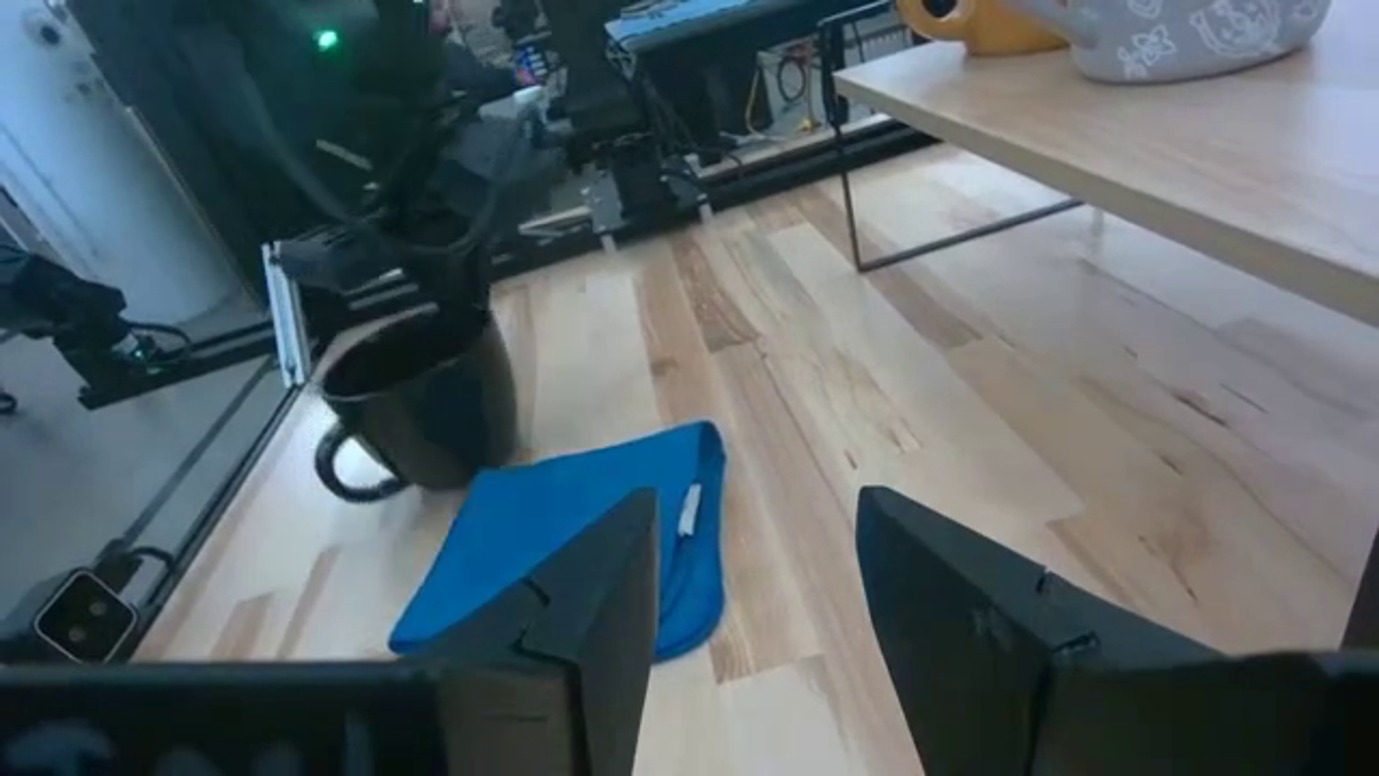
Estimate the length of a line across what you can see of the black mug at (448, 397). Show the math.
Physical size ≈ 10.2 cm
Opposite edges: (336, 415), (513, 388)
Apparent size = sqrt((513 - 336)^2 + (415 - 388)^2) = 179 px
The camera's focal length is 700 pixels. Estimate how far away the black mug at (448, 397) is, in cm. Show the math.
Distance = focal length * physical size / apparent size = 700 * 10.2 / 179 = 39.9 cm
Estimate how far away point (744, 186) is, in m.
0.75
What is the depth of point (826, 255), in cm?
59.0
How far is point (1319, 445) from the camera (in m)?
0.30
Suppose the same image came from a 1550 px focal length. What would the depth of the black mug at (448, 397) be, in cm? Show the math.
Distance = focal length * physical size / apparent size = 1550 * 10.2 / 179 = 88.3 cm
